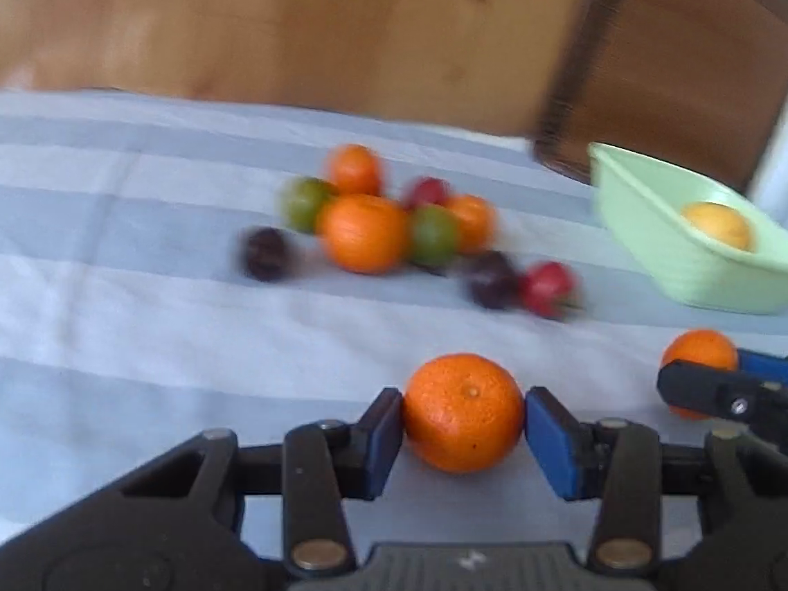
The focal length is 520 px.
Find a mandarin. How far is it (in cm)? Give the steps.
Location: (462, 411)
Opposite edges: (463, 353), (463, 474)
Apparent size = 474 - 353 = 121 px
Actual size ~ 3.5 cm
Depth = focal length * actual size / apparent size = 520 * 3.5 / 121 = 15.0 cm
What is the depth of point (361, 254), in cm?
23.0
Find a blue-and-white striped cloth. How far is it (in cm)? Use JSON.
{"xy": [78, 303], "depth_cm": 16.1}
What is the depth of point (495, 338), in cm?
23.4
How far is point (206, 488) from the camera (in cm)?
7.3
